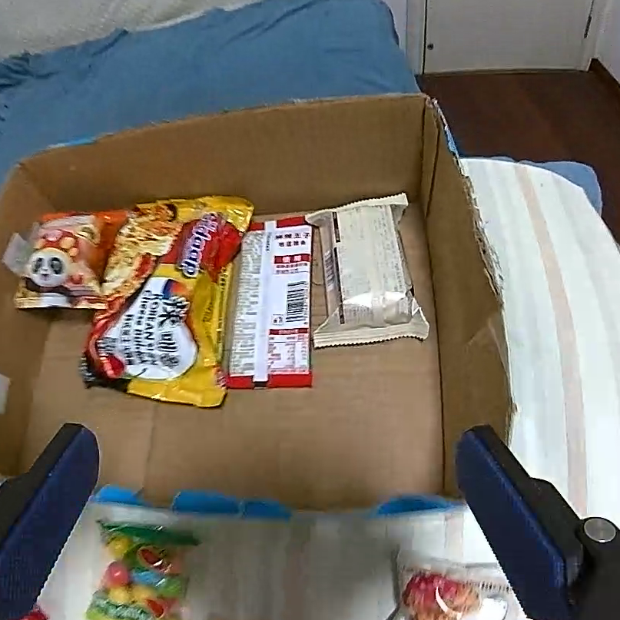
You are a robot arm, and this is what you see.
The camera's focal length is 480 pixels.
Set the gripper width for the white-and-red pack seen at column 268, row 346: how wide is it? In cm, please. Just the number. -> 5.4
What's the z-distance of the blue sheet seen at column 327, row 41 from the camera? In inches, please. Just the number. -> 41.4
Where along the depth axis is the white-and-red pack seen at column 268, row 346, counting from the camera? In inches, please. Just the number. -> 12.6
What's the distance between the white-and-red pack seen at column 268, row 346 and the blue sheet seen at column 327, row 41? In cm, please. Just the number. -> 99.7
